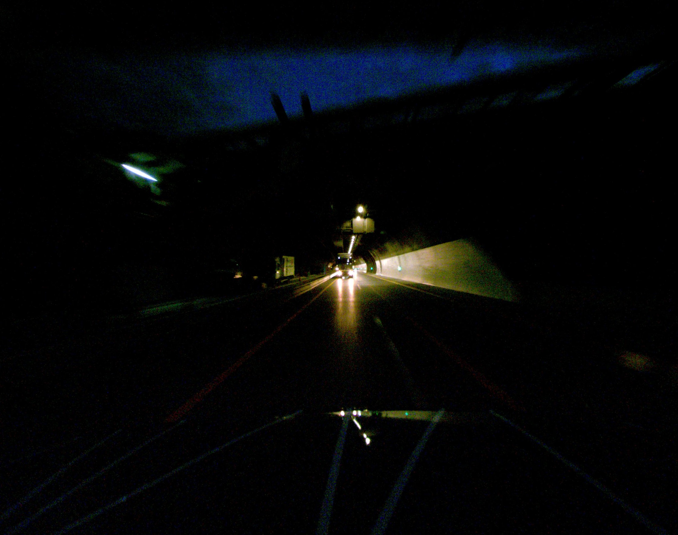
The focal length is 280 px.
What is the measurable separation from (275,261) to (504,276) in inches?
825

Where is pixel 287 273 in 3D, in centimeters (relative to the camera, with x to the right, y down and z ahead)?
(-567, 66, 3075)

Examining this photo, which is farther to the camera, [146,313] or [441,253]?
[441,253]

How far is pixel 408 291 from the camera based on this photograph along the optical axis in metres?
17.7

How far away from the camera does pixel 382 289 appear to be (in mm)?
20509

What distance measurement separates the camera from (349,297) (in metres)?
15.4

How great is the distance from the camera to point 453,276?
16809 mm

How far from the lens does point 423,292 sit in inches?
659

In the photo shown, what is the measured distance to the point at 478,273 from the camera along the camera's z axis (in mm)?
13556

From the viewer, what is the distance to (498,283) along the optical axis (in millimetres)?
11593

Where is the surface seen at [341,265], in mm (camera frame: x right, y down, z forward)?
(430, -370, 44602)

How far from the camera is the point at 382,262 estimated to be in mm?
53144

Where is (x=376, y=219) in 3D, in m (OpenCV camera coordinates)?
(3.89, -5.03, 28.98)

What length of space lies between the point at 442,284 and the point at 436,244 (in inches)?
113

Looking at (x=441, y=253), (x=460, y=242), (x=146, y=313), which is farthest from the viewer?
(x=441, y=253)

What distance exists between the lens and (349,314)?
10047mm

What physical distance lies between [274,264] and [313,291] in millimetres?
8256

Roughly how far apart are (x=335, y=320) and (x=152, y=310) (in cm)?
901

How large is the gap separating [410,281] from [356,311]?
17.3 m

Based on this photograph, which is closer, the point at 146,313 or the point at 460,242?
the point at 146,313

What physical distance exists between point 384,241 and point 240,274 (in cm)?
2300

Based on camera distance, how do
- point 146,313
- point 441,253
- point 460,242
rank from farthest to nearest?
point 441,253
point 460,242
point 146,313
